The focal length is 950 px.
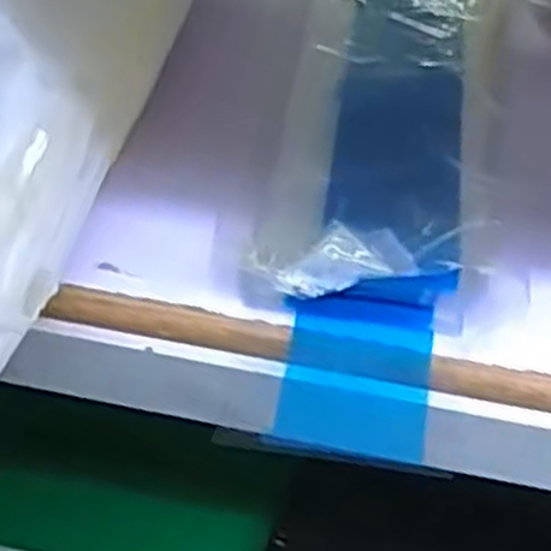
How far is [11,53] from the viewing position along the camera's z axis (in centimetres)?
22.5

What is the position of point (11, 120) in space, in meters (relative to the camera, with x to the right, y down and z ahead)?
(-0.062, -0.037, 0.230)

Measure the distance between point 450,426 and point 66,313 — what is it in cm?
12.7

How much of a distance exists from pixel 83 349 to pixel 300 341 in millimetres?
70

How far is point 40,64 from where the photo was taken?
0.23 m

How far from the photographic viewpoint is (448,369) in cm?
27.8

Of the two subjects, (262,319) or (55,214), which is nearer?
(55,214)

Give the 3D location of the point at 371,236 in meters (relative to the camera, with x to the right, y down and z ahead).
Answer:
(0.028, -0.012, 0.280)

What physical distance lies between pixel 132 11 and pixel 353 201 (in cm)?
8.6

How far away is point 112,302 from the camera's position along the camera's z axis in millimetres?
296

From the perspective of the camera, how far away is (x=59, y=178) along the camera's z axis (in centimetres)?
25.5

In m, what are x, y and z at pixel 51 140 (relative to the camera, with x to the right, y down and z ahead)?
(-0.057, -0.035, 0.247)

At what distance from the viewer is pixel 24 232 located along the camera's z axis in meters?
0.25

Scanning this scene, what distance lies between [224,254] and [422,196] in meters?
0.06

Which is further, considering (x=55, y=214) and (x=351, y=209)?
(x=351, y=209)

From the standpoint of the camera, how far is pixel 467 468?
31.2 centimetres

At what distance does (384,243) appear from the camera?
27.7 centimetres

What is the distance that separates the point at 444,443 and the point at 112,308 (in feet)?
0.38

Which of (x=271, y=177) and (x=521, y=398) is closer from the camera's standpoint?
(x=521, y=398)

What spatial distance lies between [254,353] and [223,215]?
0.04m

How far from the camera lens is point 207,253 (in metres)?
0.29
